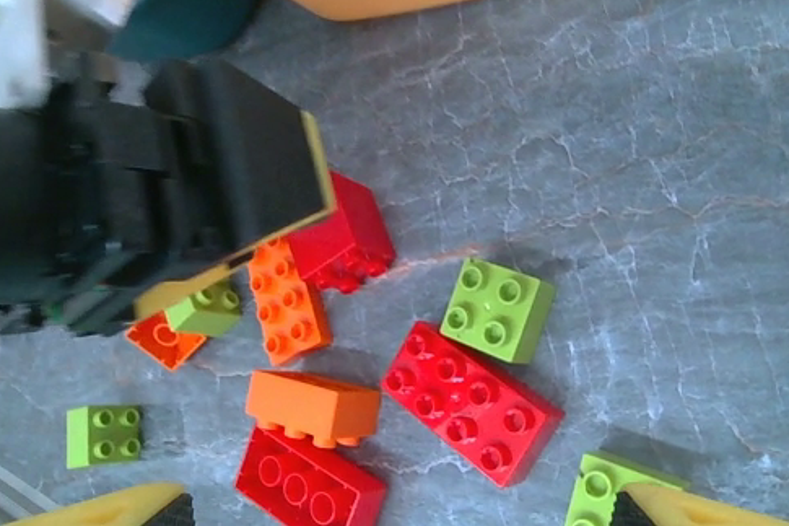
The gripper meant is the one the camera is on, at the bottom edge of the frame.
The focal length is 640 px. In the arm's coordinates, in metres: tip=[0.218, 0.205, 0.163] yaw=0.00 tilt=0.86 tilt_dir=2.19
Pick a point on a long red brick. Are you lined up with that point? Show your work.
Long red brick: at (472, 401)
Where the gripper would land, going straight down: (645, 453)
Gap right in the picture ~ -0.053 m
Gap up in the picture ~ 0.018 m
Picture right, in the arm's axes = (cos(yaw), sin(yaw)) = (cos(0.00), sin(0.00)) = (1.000, 0.000)
Picture up, in the arm's axes = (-sin(yaw), cos(yaw)) = (0.000, 1.000)
Move = gap right * picture right + gap up * picture up = -0.053 * (1.000, 0.000) + 0.018 * (0.000, 1.000) = (-0.053, 0.018) m
New position = tip + move = (0.218, 0.205) + (-0.053, 0.018) = (0.165, 0.223) m
Length of the move = sqrt((-0.053)**2 + 0.018**2) = 0.056 m
Lined up (within 0.02 m)? 0.056 >= 0.02, so no
